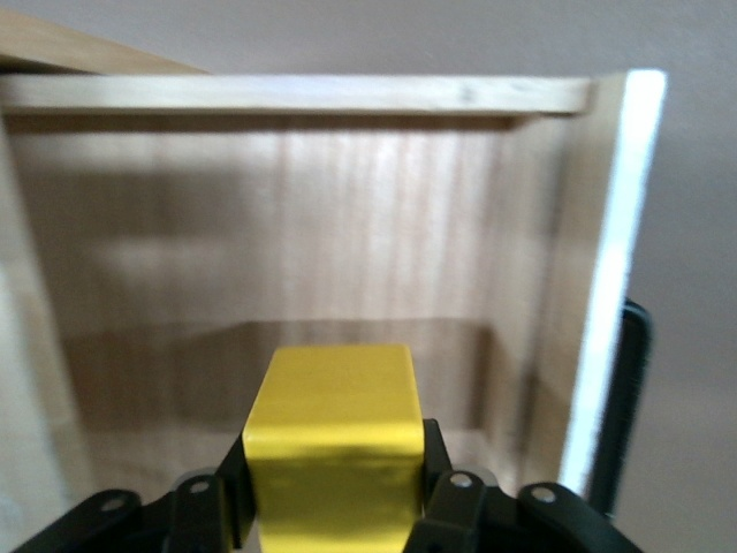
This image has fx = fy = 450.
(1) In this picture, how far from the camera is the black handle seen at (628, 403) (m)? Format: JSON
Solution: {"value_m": 0.173}
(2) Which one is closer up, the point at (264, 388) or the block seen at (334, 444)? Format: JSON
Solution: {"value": "block seen at (334, 444)"}
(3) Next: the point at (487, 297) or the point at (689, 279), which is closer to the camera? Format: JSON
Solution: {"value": "point at (487, 297)"}
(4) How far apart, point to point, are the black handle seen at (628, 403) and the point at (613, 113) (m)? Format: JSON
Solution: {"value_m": 0.111}
